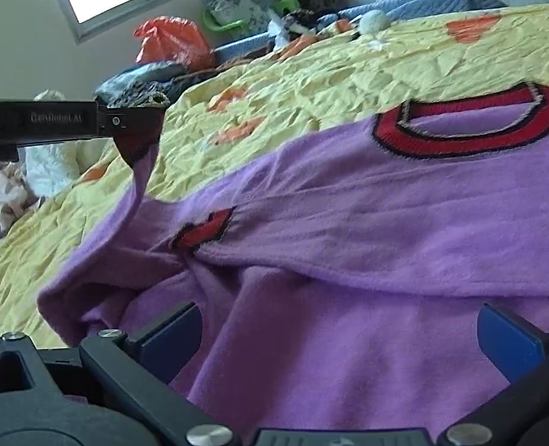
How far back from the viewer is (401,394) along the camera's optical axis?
167 mm

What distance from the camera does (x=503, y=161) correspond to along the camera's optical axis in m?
0.264

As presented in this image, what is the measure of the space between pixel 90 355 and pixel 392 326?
0.497 ft

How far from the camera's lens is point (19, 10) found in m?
1.845

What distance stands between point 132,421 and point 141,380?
1.5cm

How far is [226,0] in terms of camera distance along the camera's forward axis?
2.392 metres

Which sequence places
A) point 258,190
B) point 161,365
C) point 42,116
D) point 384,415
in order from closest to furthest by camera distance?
point 161,365 → point 384,415 → point 42,116 → point 258,190

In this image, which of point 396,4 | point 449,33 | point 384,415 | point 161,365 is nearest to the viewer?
point 161,365

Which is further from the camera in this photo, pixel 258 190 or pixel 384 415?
pixel 258 190

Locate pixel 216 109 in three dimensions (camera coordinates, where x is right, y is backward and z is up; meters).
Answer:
(-0.097, -0.701, 0.182)

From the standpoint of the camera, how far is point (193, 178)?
19.51 inches

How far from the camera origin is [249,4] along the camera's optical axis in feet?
8.006

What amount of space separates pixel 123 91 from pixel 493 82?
1.157 m

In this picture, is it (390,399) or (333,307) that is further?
(333,307)

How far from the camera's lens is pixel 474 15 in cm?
66.1

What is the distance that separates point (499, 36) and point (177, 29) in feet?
4.663

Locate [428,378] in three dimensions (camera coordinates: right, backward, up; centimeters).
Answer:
(6.2, -16.8, -6.5)

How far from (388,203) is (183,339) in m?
0.201

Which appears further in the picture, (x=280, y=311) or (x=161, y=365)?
(x=280, y=311)

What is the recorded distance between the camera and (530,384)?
2.55 inches

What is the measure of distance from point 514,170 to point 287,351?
0.589 ft

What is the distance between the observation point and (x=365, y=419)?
0.166 metres

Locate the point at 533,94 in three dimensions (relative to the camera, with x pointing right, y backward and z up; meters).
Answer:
(0.211, -0.310, 0.106)
